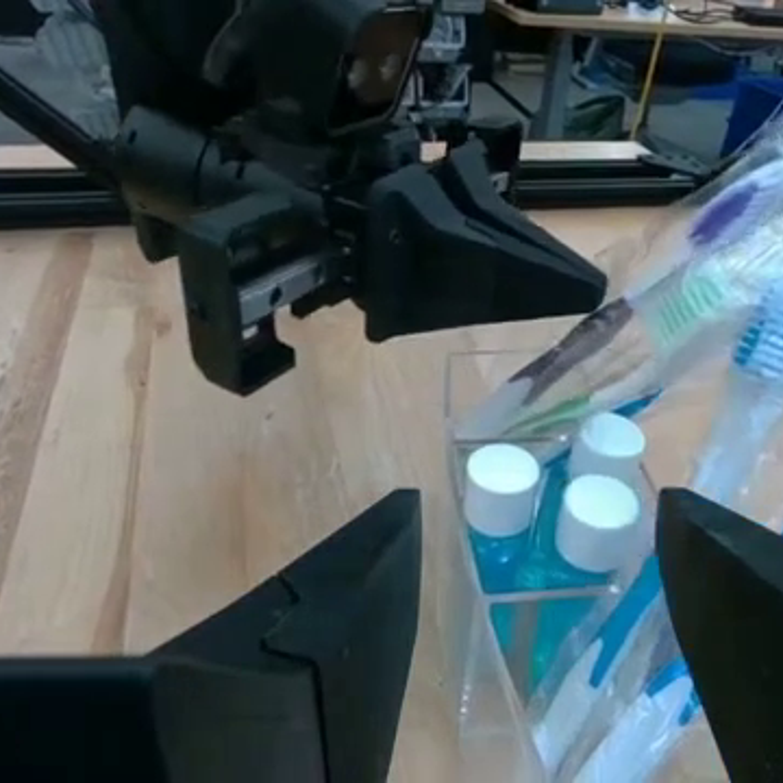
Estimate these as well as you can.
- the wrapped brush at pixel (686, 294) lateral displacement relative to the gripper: Right: 4.5 centimeters.
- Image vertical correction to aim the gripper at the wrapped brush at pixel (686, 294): Up.
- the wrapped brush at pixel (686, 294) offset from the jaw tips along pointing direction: 8.4 centimeters.
